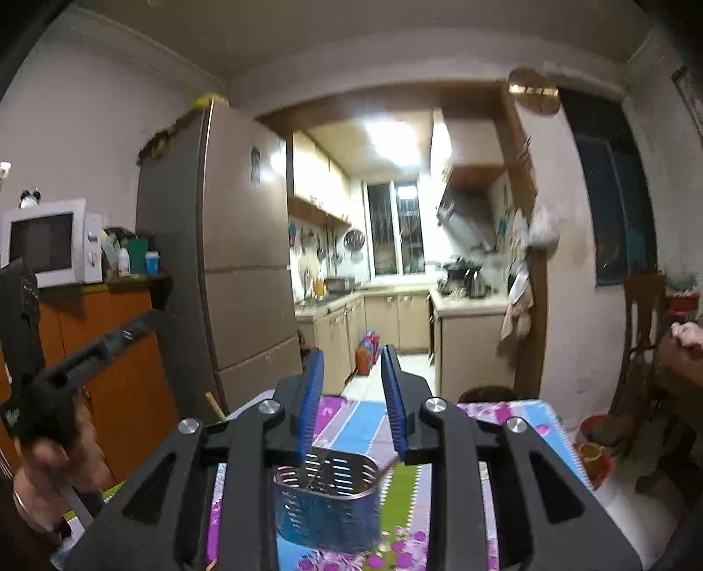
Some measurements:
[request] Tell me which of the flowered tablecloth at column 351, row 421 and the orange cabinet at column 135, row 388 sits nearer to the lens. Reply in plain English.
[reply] The flowered tablecloth is nearer.
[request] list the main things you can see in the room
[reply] fridge, microwave, cabinet, table with cloth, perforated holder, kitchen counters, window, wooden chair
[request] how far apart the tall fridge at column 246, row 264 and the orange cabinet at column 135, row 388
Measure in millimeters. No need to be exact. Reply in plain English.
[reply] Looks like 669 mm.
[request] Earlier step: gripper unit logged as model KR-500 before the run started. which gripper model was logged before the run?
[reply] KR-500
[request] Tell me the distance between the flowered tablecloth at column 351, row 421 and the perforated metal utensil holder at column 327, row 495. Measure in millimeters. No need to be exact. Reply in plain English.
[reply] 373 mm or so.
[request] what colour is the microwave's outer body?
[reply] white
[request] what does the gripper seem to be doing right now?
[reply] It looks like it's reaching toward the perforated holder on the table, maybe to handle it or something in it.
